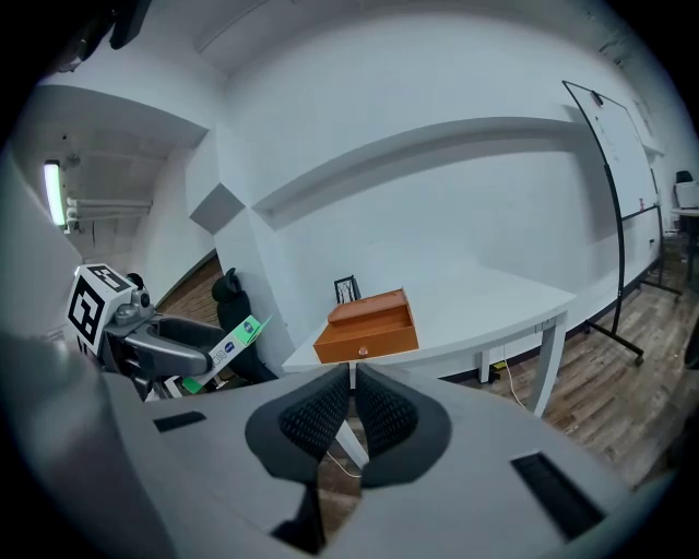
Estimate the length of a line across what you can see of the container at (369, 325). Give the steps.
Physical span ≈ 28.1 cm
Edges: (314, 342), (412, 318)
Span in the image = sqrt((412 - 314)^2 + (342 - 318)^2) = 101 px
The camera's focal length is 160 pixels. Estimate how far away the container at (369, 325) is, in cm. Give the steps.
Distance = focal length * physical span / span in the image = 160 * 28.1 / 101 = 44.5 cm
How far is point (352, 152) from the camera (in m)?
0.706
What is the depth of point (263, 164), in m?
0.806
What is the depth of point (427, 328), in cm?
40.8
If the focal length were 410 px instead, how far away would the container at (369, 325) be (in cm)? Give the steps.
Distance = focal length * physical span / span in the image = 410 * 28.1 / 101 = 114.1 cm
